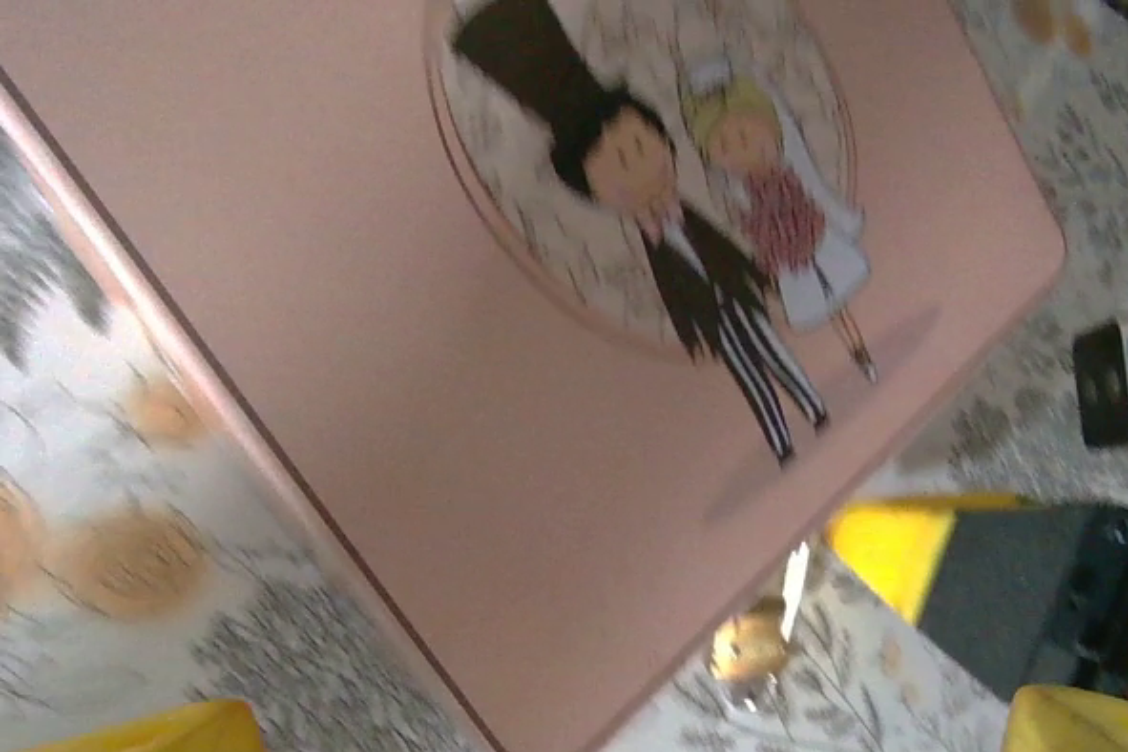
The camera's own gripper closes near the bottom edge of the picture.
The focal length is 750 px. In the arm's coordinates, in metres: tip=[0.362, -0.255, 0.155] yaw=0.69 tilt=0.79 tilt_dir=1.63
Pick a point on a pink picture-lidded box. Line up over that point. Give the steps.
Pink picture-lidded box: at (382, 287)
Going straight down, the gripper lands at: (486, 683)
Gap right in the image ≈ -0.023 m
Gap up in the image ≈ 0.073 m
Image right, in the arm's axes = (cos(yaw), sin(yaw)) = (cos(0.69), sin(0.69)) = (0.771, 0.637)
Image up, in the arm's axes = (-sin(yaw), cos(yaw)) = (-0.637, 0.771)
Move = gap right × image right + gap up × image up = -0.023 × (0.771, 0.637) + 0.073 × (-0.637, 0.771) = (-0.064, 0.042) m
Target = tip + move = (0.362, -0.255) + (-0.064, 0.042) = (0.298, -0.213) m
Length of the move = √((-0.064)² + 0.042²) = 0.077 m
Lined up already (within 0.02 m)? 0.077 ≥ 0.02, so no
